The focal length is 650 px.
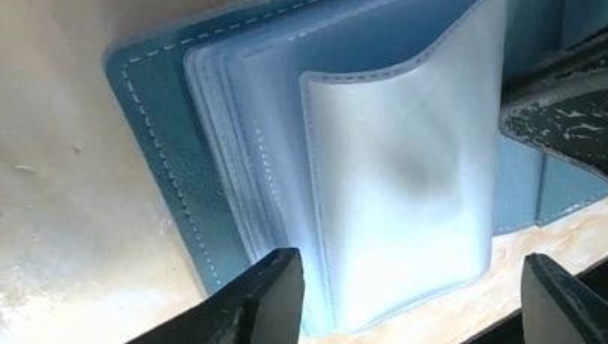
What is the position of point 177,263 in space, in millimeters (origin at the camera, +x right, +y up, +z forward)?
(-30, -22, 164)

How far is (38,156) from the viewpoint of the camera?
13.2cm

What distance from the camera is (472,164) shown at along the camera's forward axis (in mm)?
149

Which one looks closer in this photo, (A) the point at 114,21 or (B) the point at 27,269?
(A) the point at 114,21

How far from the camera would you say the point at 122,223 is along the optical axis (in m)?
0.150

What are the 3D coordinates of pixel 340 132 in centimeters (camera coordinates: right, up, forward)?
(0.8, 0.8, 13.0)

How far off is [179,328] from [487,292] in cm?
16.0

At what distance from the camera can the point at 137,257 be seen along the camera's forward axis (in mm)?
158

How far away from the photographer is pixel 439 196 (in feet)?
0.497

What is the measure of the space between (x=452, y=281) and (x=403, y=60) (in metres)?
0.079

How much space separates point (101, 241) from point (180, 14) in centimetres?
5.6

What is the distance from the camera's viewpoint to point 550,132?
15.0 centimetres

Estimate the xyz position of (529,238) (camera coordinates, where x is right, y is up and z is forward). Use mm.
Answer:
(80, -23, 221)

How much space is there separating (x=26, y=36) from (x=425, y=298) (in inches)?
4.62

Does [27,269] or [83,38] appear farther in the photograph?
[27,269]

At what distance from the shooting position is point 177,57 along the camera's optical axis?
124 mm

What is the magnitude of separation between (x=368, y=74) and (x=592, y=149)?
6.1cm

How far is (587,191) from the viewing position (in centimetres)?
20.3

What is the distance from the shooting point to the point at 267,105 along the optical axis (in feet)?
0.415

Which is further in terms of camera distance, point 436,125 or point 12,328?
point 12,328

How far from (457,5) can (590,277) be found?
0.188m
